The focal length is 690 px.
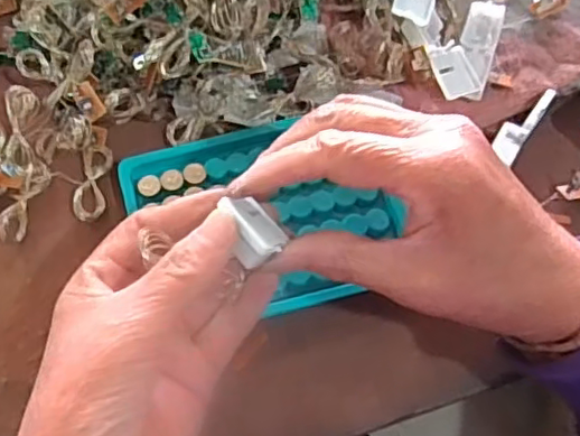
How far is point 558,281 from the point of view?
26.2cm

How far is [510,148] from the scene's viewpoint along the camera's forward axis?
1.204ft

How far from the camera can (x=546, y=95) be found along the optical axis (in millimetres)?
377

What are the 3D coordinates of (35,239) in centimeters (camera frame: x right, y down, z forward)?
(-12.9, 1.1, 33.6)

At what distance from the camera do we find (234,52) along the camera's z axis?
1.174 feet

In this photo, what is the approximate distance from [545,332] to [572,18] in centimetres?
22.3

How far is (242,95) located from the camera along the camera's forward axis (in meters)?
0.365

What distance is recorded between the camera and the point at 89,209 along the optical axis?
1.123 feet

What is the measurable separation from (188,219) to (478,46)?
0.668 ft

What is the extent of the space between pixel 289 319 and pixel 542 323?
0.113 m

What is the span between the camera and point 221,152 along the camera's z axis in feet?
1.159

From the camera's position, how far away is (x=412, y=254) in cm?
25.6

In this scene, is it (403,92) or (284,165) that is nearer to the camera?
(284,165)

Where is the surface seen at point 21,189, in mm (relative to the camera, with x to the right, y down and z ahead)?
(-136, -14, 334)

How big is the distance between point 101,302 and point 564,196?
24.3 cm

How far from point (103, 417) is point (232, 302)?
0.242 feet

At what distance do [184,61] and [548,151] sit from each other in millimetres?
199

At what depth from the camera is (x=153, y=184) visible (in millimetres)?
340

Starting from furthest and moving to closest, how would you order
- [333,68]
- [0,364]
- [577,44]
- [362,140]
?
[577,44] > [333,68] > [0,364] > [362,140]

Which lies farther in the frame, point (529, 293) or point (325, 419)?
point (325, 419)

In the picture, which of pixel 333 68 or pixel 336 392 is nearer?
pixel 336 392

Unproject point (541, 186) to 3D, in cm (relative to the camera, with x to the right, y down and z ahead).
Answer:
(12.8, -1.8, 37.9)

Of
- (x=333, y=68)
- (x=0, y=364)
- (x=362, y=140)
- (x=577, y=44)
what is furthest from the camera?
(x=577, y=44)
